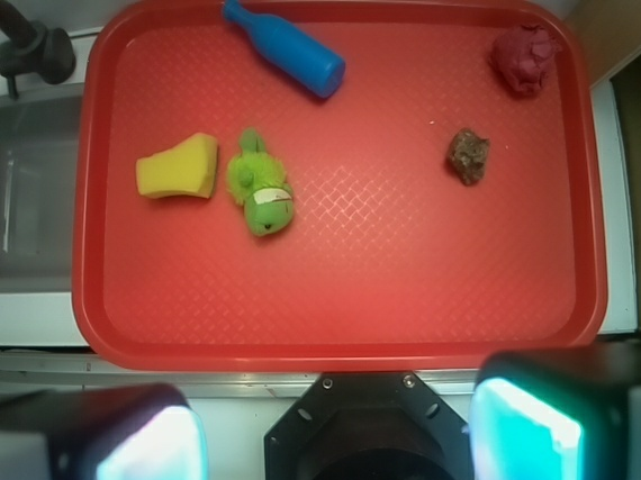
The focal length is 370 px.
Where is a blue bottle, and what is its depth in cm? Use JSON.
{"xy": [286, 50], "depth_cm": 27.8}
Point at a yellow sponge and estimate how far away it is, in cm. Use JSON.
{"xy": [177, 165], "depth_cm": 27.8}
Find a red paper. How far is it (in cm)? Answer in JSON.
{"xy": [522, 56], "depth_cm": 26.9}
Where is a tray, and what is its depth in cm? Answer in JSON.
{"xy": [393, 292], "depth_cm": 29.1}
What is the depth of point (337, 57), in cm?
27.5
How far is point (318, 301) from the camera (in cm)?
28.8
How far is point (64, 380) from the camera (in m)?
0.285
